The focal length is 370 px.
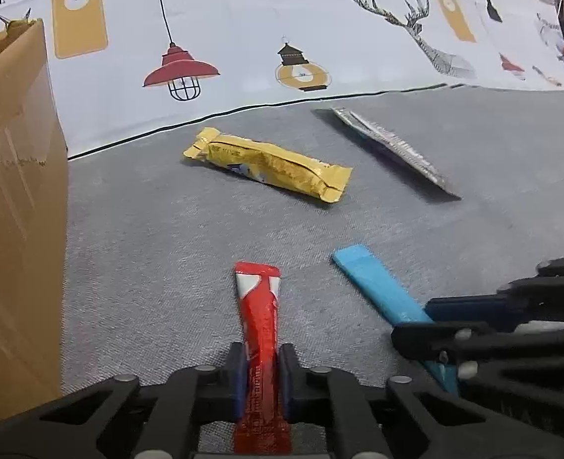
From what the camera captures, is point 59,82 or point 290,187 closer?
point 290,187

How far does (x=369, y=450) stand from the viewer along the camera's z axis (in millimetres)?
59

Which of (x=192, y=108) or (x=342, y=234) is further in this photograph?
(x=192, y=108)

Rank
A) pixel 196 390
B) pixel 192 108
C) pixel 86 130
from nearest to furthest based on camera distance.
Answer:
pixel 196 390 → pixel 86 130 → pixel 192 108

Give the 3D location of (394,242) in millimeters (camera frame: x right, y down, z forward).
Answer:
(72, 8, 229)

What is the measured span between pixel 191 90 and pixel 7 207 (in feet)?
0.88

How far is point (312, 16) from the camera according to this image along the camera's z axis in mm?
428

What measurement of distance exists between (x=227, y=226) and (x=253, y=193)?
38 millimetres

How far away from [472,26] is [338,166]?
566 millimetres

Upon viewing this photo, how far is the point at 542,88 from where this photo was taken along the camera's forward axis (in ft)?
1.87

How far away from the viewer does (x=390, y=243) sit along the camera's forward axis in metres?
0.23

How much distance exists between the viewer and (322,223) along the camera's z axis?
238 millimetres

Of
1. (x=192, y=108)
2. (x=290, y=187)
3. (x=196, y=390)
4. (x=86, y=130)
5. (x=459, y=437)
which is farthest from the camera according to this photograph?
(x=192, y=108)

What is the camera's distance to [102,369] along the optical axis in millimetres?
154

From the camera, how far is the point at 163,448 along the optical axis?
0.06 m

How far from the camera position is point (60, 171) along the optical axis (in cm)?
23.4

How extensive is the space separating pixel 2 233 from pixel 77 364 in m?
0.08

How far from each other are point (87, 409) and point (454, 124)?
0.42 meters

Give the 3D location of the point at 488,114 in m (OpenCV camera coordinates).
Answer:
(0.267, -0.154, 0.412)

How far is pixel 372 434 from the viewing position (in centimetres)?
6.5

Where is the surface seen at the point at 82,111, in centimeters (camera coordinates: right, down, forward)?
(-19.3, -12.1, 31.4)

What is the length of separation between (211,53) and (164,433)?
392 mm

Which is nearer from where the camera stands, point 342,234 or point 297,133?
point 342,234
